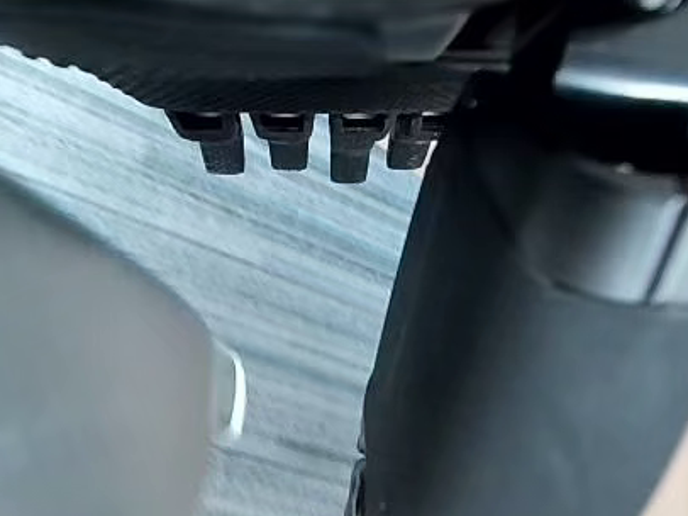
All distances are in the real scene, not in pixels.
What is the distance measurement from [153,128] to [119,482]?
48.8 centimetres

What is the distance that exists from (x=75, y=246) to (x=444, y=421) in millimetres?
78

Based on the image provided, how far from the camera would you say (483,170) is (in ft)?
0.163

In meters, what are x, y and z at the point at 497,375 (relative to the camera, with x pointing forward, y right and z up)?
(0.051, 0.015, -0.012)

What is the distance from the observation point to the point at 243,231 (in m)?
0.548

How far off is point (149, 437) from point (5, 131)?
0.481 m

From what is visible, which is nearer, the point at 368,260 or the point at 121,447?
the point at 121,447

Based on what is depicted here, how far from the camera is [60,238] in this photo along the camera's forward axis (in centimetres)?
9.4

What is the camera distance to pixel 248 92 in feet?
0.237

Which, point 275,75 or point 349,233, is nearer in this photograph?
point 275,75

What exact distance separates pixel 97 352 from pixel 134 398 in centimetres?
1.4

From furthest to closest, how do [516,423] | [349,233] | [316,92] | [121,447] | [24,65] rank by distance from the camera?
[349,233] → [24,65] → [121,447] → [316,92] → [516,423]

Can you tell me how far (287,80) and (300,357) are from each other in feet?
1.672

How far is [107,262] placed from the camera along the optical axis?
0.104 m

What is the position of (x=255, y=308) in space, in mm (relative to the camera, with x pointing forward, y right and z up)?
(542, -97, -53)

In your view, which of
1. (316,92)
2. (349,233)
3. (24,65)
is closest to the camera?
(316,92)

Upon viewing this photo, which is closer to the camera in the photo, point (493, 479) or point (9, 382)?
point (493, 479)

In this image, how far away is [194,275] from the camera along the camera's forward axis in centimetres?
51.9

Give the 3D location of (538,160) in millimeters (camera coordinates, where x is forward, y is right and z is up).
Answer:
(46, 17, 9)

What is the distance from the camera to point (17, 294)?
83 millimetres

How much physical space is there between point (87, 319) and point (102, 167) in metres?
0.457

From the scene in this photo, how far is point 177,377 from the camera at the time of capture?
11.6 centimetres

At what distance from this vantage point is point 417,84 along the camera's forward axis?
6.7 centimetres
